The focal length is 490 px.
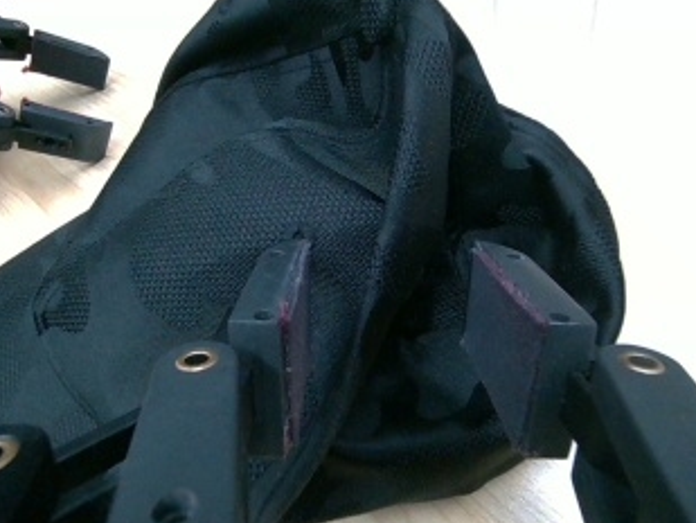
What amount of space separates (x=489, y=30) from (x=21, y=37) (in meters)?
0.26

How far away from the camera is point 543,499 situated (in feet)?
0.47

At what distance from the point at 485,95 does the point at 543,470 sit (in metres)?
0.11

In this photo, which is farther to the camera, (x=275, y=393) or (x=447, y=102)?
(x=447, y=102)

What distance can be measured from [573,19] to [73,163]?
0.943 feet

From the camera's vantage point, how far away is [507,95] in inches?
9.48

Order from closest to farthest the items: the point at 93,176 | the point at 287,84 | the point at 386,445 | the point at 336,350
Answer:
the point at 336,350 < the point at 386,445 < the point at 287,84 < the point at 93,176

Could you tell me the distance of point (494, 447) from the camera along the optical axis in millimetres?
106

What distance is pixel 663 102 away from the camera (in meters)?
0.22

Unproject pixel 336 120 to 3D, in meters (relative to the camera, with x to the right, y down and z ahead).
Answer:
(-0.003, -0.044, 0.153)

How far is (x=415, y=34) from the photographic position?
114 millimetres

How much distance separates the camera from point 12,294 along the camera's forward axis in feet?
0.61

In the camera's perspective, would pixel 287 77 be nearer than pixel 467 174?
No

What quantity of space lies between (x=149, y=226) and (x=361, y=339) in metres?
0.09

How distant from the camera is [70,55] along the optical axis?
0.953 feet

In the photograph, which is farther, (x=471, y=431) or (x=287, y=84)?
(x=287, y=84)

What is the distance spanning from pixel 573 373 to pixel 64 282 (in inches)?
6.05

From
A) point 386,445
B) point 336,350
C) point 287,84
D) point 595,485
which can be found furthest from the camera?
point 287,84

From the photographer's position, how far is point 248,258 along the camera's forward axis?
11.7 cm

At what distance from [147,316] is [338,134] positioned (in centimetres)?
7.7

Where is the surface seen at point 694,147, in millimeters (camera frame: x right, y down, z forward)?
(144, -47, 201)

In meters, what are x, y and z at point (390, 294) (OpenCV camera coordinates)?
(0.009, 0.006, 0.097)

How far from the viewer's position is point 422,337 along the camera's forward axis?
120mm
